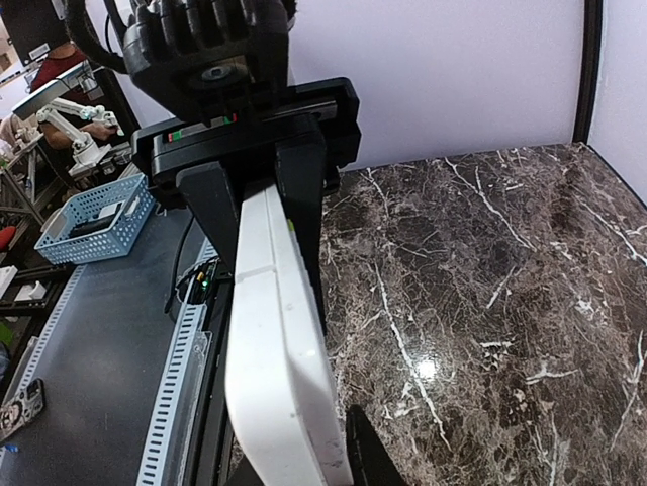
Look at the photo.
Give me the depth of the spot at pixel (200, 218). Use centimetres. 12.9 cm
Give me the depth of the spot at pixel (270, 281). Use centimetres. 7.1 cm
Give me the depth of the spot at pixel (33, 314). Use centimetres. 60.4 cm
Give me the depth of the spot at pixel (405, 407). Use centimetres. 34.3 cm
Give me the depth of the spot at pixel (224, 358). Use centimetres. 44.1 cm
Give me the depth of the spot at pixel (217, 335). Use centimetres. 47.0 cm
